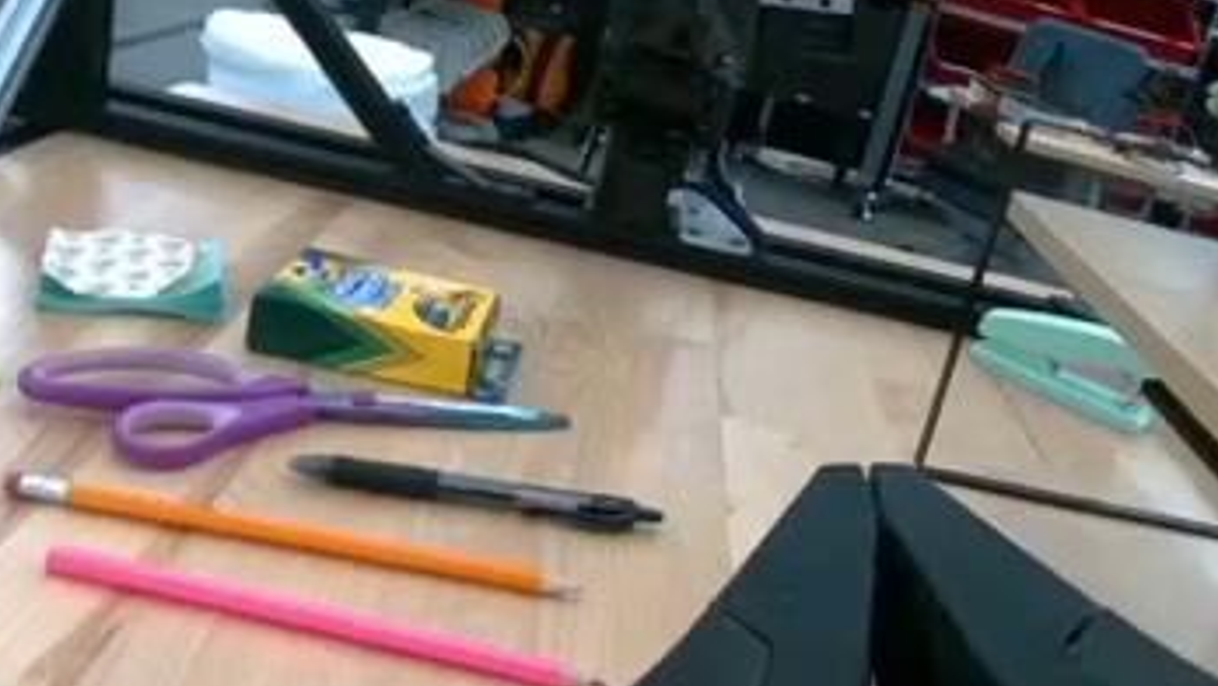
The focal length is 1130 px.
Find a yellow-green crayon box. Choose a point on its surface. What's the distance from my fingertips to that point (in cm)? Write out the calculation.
Where the fingertips would meet: at (860, 505), depth ≈ 10.9 cm
Yellow-green crayon box: at (362, 320), depth ≈ 49.4 cm
Ahead = object depth − fingertip depth = 49.4 − 10.9 = 38.5 cm
Right of the fingertips ≈ -18.0 cm
Down from the fingertips ≈ -1.5 cm
Total distance = √(ahead² + right² + down²) = √(38.5² + (-18.0)² + (-1.5)²) = 42.5 cm
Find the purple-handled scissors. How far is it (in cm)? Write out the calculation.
Pixel: (236, 400)
Edges: (78, 407), (526, 407)
Span in pixels = 526 − 78 = 448 px
Real span ≈ 17.1 cm
Depth = focal length × real span ÷ span in pixels = 1130 × 17.1 ÷ 448 = 43.1 cm
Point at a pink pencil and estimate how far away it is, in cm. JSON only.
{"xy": [71, 565], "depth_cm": 33.5}
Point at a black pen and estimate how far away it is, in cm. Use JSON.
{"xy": [600, 512], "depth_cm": 43.7}
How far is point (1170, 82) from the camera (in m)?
3.58
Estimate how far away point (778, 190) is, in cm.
395.3
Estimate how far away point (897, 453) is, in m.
0.57
